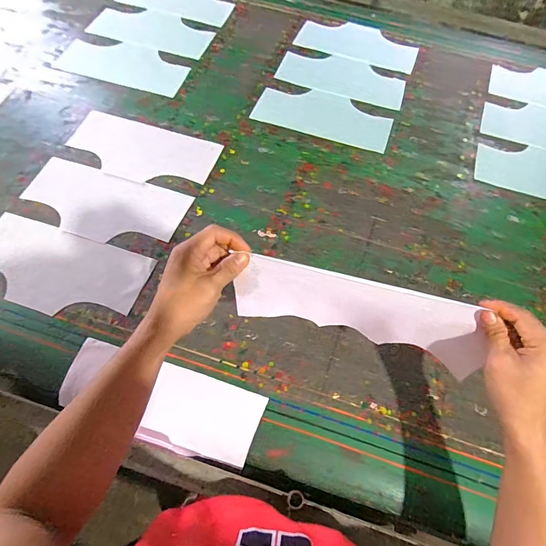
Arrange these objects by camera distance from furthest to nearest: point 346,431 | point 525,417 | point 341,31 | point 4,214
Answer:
1. point 341,31
2. point 4,214
3. point 346,431
4. point 525,417

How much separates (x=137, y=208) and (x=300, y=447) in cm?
53.1

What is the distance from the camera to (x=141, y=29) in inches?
42.43

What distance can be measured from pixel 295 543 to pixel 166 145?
75.7 cm

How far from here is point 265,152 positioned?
83.1cm

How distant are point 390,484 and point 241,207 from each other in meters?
0.555

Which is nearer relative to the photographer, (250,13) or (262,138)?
(262,138)

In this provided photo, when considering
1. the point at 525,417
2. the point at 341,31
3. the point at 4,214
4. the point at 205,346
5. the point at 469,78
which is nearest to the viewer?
the point at 525,417

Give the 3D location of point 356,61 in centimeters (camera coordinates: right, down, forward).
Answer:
(21.6, -53.5, 99.4)

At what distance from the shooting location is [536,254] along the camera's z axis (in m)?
0.698

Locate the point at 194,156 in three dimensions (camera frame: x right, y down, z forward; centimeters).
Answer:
(-16.2, -23.8, 81.1)

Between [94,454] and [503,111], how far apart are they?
1.065 metres

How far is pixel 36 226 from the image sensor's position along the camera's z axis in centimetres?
71.8

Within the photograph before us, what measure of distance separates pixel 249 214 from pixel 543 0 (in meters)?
1.494

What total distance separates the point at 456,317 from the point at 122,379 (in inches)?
14.06

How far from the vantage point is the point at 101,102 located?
3.061ft

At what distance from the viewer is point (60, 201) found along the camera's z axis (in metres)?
0.743

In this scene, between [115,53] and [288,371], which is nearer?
[288,371]

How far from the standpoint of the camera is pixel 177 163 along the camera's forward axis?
31.80 inches

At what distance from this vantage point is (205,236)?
0.382 m

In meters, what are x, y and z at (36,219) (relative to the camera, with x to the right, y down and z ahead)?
(-0.446, -0.097, 0.743)

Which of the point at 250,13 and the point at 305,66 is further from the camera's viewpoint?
the point at 250,13

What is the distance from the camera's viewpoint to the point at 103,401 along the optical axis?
363mm
